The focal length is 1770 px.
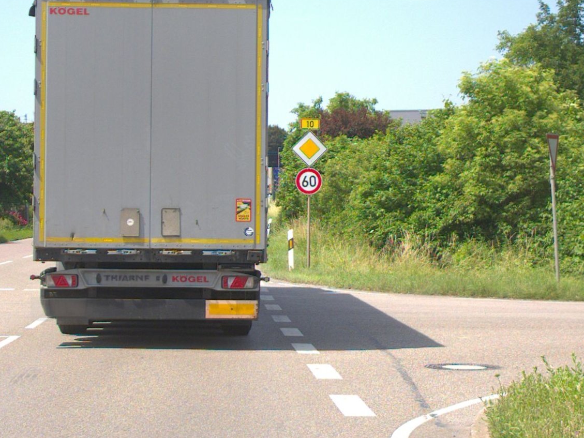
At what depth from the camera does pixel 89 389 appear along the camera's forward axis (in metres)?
15.0

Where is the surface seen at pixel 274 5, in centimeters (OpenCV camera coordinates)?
(-18, -224, 1876)

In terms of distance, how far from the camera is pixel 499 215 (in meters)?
44.0

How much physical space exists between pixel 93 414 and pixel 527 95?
31.2 meters

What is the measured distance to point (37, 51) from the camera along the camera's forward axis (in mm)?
18804

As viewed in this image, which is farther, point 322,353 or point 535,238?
point 535,238

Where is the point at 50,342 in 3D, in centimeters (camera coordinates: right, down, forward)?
(-273, 138, 1994)

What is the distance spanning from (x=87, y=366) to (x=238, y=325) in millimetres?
4265

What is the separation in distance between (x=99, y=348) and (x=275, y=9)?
4126 mm

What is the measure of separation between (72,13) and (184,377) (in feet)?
14.8

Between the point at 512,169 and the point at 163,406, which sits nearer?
the point at 163,406

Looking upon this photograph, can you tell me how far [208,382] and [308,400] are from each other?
1.63 m

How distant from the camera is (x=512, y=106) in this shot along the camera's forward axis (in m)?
43.5

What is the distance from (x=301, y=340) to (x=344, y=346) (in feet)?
2.96

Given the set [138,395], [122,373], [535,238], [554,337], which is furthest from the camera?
[535,238]

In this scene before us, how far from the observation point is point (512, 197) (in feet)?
140

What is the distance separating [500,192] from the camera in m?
42.2

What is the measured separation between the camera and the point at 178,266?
22.2 metres

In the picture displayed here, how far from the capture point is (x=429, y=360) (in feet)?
61.2

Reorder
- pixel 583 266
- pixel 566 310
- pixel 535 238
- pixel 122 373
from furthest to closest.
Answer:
pixel 535 238 → pixel 583 266 → pixel 566 310 → pixel 122 373

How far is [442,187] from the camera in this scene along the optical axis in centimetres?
4546

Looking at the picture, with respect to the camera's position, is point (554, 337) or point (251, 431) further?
point (554, 337)

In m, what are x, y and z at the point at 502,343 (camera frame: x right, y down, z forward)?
(2.46, 1.45, 20.88)
